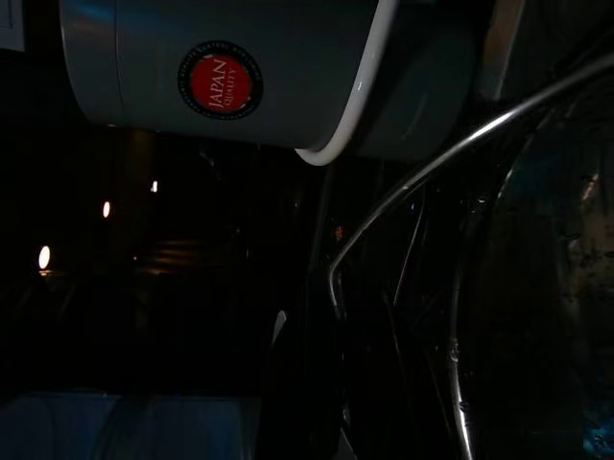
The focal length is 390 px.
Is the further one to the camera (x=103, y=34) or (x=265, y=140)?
(x=265, y=140)

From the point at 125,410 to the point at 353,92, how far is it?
0.974 ft

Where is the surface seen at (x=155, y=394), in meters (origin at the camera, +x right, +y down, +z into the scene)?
(-0.136, 0.149, 0.345)

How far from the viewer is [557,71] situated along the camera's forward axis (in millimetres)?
236

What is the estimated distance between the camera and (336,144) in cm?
27.3

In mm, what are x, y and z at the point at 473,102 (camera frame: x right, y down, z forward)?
(115, -87, 273)

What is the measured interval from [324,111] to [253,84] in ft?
0.158

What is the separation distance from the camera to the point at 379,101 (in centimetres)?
25.4

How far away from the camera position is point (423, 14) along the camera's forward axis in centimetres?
25.4

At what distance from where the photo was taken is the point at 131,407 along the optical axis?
0.315m

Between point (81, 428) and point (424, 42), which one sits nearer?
point (424, 42)

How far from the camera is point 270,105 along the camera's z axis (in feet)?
0.812

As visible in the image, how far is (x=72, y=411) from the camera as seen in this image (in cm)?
35.4

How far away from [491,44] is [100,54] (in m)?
0.249

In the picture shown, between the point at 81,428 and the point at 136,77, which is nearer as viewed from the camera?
the point at 136,77

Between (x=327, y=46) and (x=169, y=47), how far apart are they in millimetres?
91

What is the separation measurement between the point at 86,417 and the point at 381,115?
0.364 meters

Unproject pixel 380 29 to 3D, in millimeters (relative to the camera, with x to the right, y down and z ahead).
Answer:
(42, -116, 229)

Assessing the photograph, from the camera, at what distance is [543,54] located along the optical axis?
9.54 inches

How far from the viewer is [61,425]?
0.344 m
